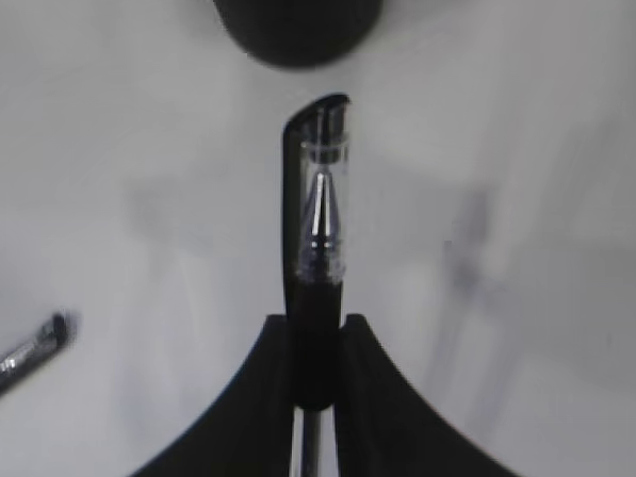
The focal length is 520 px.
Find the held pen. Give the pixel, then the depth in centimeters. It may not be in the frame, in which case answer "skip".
(318,242), 11 centimeters

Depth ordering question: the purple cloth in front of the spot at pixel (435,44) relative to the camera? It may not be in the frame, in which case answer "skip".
skip

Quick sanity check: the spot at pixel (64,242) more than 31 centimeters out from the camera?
no

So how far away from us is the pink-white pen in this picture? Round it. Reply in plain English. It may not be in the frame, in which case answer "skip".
skip

